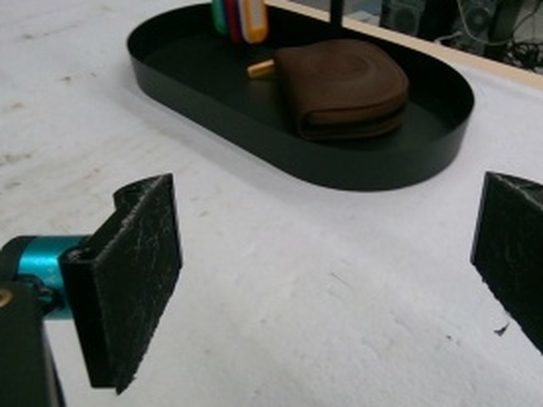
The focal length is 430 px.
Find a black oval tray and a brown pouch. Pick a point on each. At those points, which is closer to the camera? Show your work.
Black oval tray: pixel (189, 65), depth ≈ 38.3 cm
Brown pouch: pixel (343, 81), depth ≈ 30.0 cm
Depths: 30.0 < 38.3
Closer: brown pouch
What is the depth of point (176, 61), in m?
0.39
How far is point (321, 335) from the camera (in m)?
0.19
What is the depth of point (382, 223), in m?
0.24
